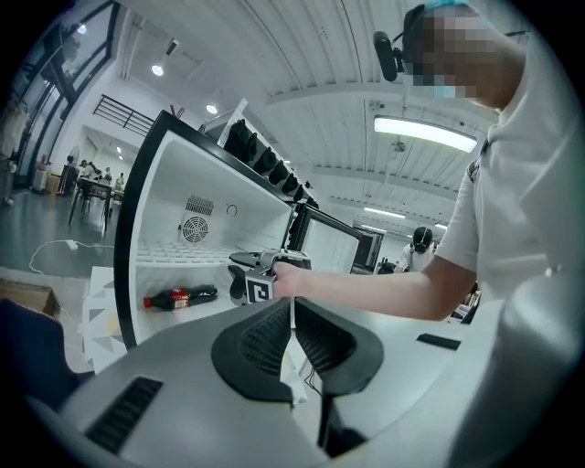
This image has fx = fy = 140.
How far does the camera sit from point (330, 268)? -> 0.55 m
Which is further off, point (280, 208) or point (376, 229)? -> point (376, 229)
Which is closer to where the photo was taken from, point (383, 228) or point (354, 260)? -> point (354, 260)
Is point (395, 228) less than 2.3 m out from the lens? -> no
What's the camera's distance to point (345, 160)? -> 2.67 m
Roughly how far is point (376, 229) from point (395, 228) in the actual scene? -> 0.65 m
